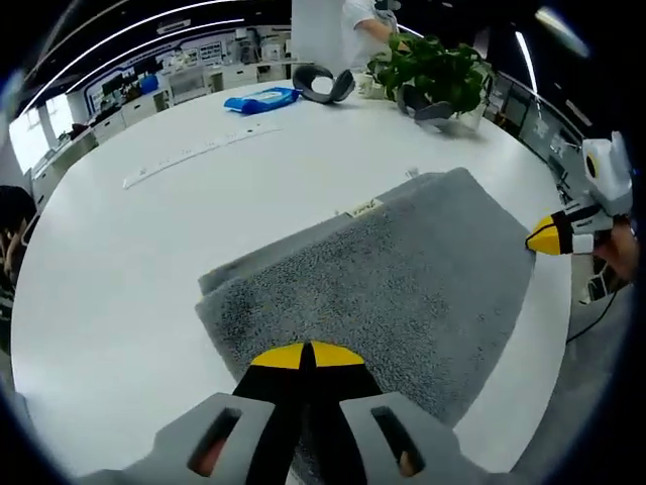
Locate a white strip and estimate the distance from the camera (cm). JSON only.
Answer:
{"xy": [191, 154], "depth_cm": 28.1}

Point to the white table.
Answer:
(121, 262)

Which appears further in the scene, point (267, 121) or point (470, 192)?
point (267, 121)

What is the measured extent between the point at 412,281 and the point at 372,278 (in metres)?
0.030

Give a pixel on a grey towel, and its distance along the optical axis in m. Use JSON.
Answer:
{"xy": [394, 284], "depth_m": 0.135}

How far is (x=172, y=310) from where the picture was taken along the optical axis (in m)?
0.133

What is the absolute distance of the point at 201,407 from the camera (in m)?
0.047

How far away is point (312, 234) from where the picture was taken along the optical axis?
6.29 inches

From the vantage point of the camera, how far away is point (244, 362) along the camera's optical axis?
10.2 centimetres

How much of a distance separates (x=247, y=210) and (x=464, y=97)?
612mm

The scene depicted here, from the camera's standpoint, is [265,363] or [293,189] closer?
[265,363]

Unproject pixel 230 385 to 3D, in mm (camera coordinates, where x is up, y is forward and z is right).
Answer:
(-88, 107, -54)

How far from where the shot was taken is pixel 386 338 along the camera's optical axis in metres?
0.113

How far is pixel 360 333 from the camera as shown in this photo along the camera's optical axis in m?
0.115

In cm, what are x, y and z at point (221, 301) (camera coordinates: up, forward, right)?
(-3.3, 11.8, -5.7)

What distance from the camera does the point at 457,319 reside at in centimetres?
12.1

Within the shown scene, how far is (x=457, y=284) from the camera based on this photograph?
13.9cm

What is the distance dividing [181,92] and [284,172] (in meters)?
2.436

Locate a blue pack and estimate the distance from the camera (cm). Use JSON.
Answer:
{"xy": [260, 98], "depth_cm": 40.5}

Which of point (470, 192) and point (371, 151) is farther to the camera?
point (371, 151)

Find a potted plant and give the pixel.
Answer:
[429, 72]

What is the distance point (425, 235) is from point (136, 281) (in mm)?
259
